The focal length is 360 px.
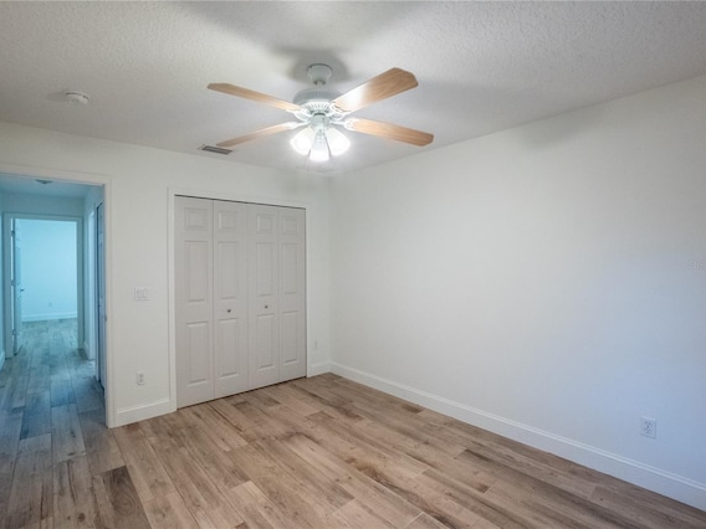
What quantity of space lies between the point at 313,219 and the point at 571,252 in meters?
2.73

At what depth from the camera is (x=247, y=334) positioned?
3.85 meters

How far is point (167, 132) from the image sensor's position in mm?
2778

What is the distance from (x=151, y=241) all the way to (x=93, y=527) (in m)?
2.13

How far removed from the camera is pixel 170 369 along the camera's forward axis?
328cm

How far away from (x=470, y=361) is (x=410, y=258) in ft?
3.59

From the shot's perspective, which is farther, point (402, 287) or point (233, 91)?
point (402, 287)

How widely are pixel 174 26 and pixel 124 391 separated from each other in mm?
2863

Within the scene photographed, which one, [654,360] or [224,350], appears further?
[224,350]

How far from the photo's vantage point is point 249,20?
1502 millimetres

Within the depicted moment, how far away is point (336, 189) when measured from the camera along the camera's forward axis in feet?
14.6

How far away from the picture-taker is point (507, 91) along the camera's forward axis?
7.31 ft

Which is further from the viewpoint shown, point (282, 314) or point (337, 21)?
point (282, 314)

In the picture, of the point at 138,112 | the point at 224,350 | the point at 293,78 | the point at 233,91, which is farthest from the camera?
the point at 224,350

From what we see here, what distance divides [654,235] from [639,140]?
0.59 meters

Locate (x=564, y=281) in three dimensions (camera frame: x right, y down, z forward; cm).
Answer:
(149, 12, 264)

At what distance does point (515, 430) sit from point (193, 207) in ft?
11.2

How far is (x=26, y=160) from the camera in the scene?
258cm

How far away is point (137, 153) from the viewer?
309 centimetres

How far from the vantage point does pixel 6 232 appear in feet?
16.7

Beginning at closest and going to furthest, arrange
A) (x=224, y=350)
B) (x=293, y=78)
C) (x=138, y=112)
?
(x=293, y=78), (x=138, y=112), (x=224, y=350)

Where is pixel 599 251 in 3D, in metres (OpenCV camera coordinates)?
(1.62, -0.09, 2.47)

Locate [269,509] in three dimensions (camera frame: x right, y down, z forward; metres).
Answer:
(-0.48, 1.38, 2.02)
